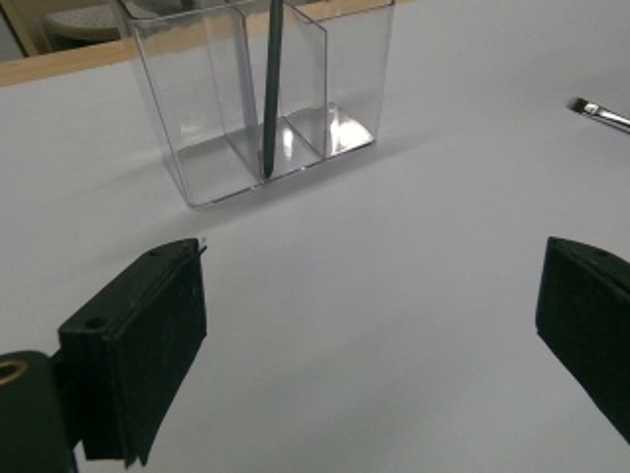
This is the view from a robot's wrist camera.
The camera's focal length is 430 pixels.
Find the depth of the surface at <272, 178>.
9.9 in

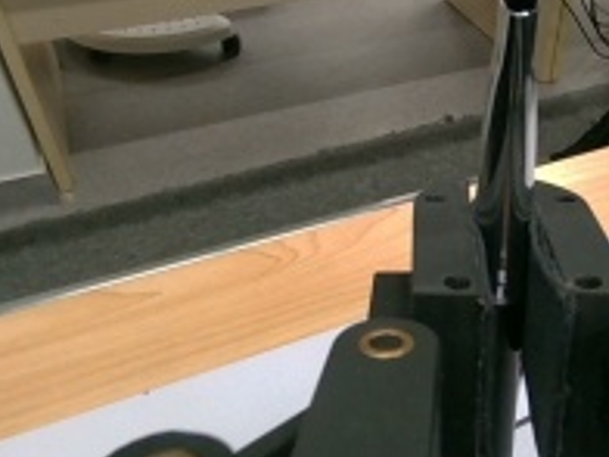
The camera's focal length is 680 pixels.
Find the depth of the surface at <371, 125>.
62.0 in

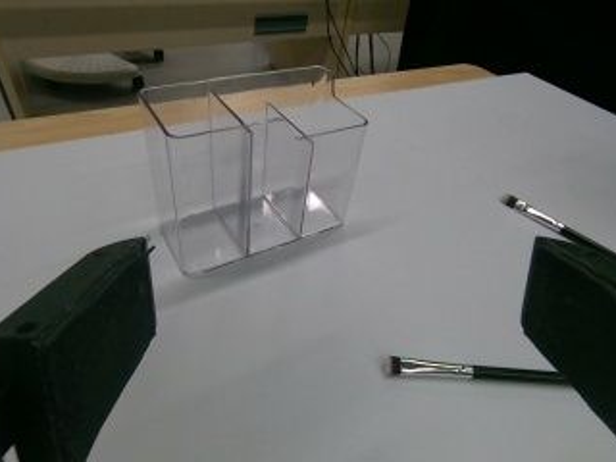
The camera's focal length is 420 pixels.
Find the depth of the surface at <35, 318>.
2.4 in

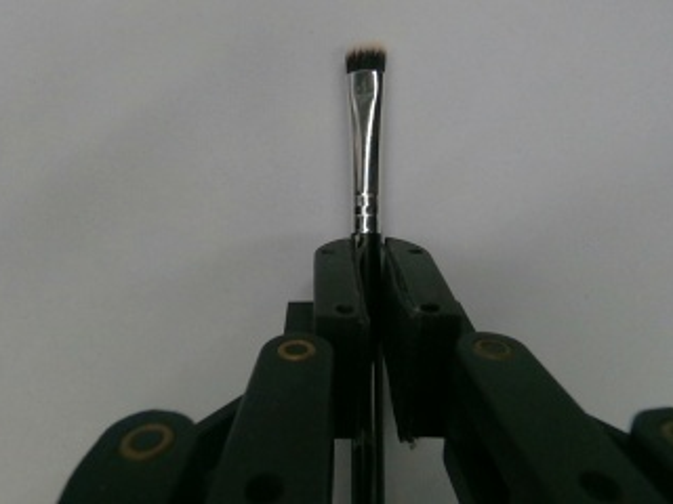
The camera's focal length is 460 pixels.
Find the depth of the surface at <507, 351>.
2.8 in

